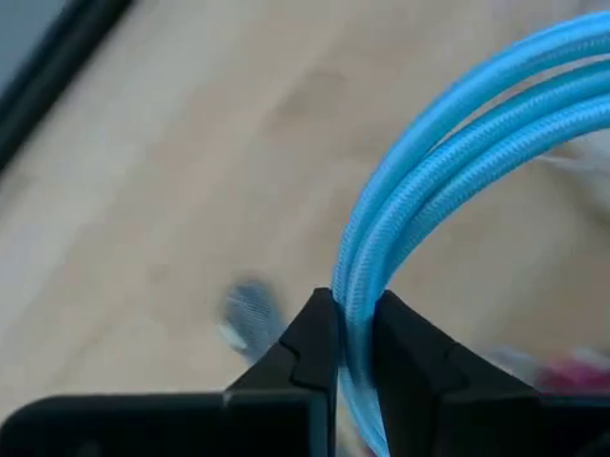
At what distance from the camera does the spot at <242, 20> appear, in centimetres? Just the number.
26.0
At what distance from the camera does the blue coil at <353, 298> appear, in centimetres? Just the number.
8.9
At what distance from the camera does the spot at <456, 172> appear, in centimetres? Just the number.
8.4
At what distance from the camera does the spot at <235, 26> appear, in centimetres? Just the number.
26.1
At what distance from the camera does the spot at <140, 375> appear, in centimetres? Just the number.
28.0
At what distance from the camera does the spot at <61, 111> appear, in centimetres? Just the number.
27.4
